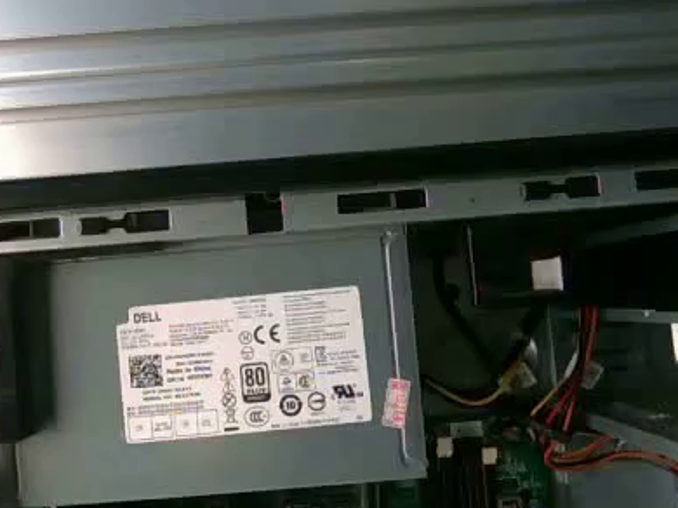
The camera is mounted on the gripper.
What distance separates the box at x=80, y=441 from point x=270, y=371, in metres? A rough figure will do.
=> 0.06 m
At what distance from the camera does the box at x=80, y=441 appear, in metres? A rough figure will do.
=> 0.21 m
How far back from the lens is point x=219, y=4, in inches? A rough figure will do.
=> 15 in
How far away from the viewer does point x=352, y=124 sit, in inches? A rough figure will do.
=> 15 in
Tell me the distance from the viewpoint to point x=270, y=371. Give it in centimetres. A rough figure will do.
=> 22 cm
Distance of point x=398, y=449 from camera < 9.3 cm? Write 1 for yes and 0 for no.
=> 0
